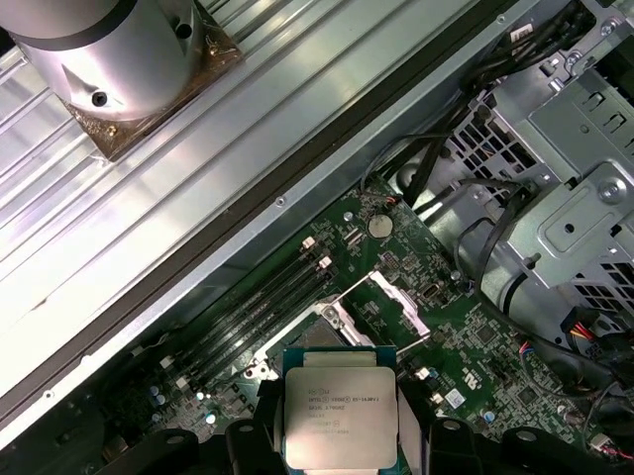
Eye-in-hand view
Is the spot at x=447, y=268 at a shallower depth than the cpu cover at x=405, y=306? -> No
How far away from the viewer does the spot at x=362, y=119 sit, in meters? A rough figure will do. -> 0.18 m
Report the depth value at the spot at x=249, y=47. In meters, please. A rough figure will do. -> 0.37 m
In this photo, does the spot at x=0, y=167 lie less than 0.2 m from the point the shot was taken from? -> No
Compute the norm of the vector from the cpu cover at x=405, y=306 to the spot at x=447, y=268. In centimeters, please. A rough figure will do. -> 7 cm
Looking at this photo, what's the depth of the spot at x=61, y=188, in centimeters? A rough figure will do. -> 37 cm
